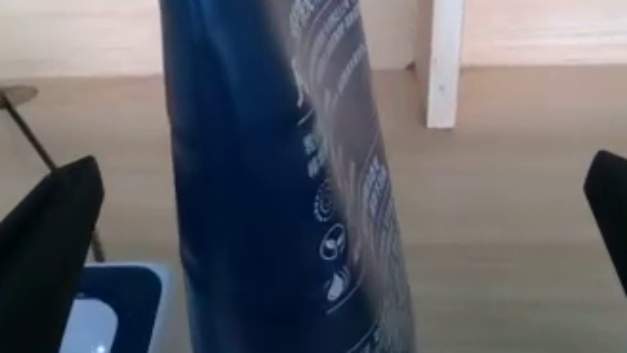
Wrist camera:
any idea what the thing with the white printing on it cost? I can't tell its price from the photo.
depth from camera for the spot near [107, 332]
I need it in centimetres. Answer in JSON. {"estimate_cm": 17}
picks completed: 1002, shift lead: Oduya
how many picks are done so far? 1002 picks are completed so far.
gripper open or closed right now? The gripper is open, with its two black fingers wide apart.
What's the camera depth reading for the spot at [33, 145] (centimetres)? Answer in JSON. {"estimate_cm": 43}
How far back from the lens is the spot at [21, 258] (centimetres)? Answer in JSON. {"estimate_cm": 9}
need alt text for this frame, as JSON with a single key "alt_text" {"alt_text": "Wrist camera view of a dark blue and grey package with white print between two black gripper fingers, over a light wood surface."}
